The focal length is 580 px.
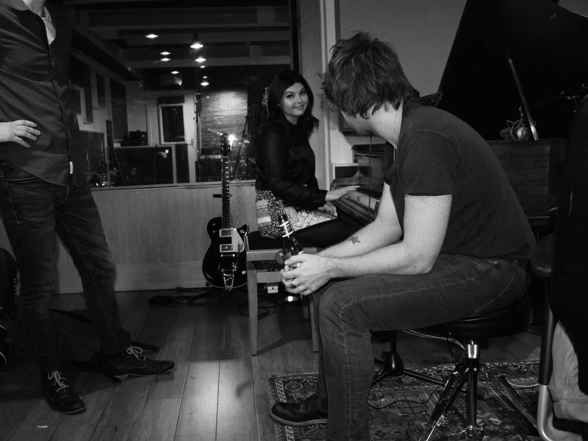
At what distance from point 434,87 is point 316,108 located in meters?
0.78

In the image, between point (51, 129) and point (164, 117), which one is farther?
point (164, 117)

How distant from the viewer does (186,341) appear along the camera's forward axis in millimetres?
2952

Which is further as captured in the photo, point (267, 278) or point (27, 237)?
point (267, 278)

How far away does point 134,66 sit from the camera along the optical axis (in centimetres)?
413

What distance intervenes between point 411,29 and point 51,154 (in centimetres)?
254

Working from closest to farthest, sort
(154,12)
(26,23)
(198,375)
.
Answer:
(26,23), (198,375), (154,12)

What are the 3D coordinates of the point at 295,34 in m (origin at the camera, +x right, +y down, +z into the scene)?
(0.01, -1.30, 4.08)

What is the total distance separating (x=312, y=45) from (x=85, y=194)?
7.23 ft

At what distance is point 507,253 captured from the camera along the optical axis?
1580mm

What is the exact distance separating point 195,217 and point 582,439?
10.3 ft

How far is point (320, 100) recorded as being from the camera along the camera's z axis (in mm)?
3968

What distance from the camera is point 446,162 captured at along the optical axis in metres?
1.44

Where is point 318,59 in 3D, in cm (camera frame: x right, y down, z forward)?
(17, -110, 396)

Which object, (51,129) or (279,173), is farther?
(279,173)

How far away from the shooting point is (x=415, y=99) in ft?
7.97

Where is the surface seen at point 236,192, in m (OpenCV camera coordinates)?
(-0.40, -0.20, 4.08)

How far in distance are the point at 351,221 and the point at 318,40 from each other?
157 centimetres

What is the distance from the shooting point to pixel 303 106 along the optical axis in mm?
3077

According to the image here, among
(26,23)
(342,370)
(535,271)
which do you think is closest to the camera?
(535,271)

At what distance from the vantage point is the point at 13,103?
204 cm

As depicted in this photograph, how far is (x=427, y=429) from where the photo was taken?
1.69 metres

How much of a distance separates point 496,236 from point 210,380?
4.58 ft
